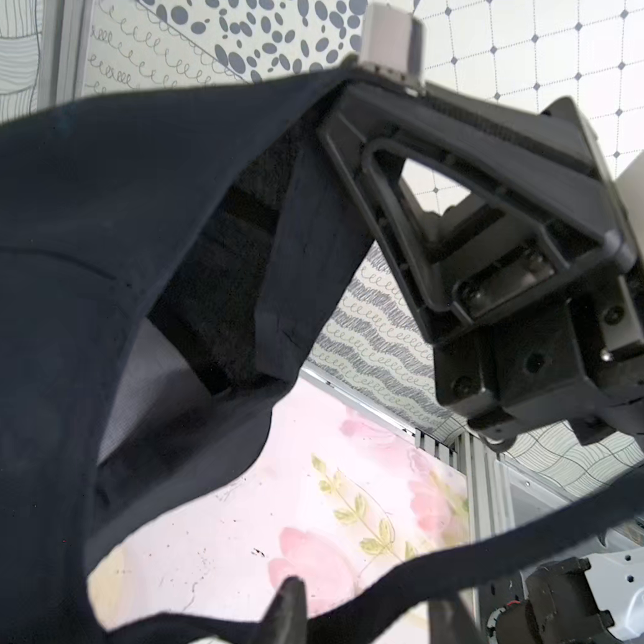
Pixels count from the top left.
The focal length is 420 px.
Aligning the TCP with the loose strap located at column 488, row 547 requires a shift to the right.
